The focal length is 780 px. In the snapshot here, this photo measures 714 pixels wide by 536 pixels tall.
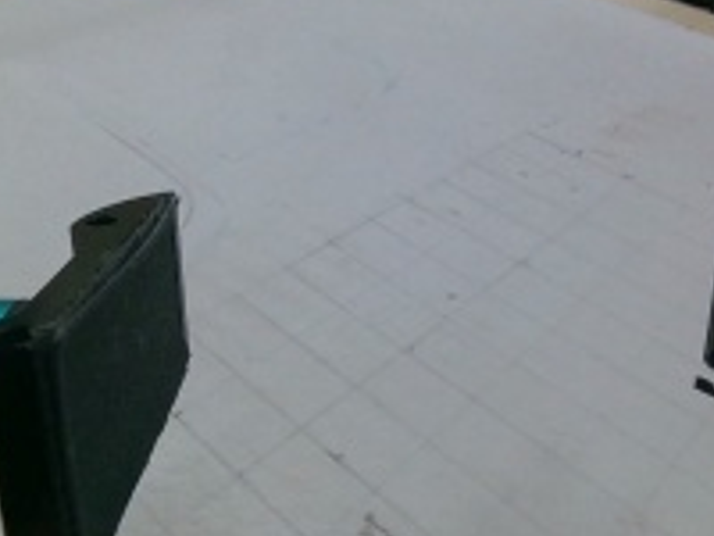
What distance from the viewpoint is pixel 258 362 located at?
20.9 centimetres

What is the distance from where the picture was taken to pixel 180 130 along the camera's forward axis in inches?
11.81

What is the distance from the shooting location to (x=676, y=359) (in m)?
0.22

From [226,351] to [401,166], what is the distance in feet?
0.38

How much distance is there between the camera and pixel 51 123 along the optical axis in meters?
0.29

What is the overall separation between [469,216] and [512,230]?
0.02 m

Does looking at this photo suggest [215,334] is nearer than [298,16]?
Yes

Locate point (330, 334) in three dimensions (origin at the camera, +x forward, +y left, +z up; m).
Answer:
(0.220, 0.007, -0.018)

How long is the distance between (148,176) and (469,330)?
4.98 inches

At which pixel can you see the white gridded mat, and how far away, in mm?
(419, 137), 312 mm

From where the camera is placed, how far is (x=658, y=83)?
1.240ft

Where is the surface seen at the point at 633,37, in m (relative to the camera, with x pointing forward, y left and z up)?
(0.426, -0.157, 0.130)

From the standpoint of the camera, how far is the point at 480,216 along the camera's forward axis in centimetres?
27.1

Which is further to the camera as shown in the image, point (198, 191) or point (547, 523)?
point (198, 191)

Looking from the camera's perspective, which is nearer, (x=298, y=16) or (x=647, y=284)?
(x=647, y=284)

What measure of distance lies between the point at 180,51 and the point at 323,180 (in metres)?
0.12

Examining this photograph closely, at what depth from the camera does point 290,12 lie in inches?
16.01

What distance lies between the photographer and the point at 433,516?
178 millimetres
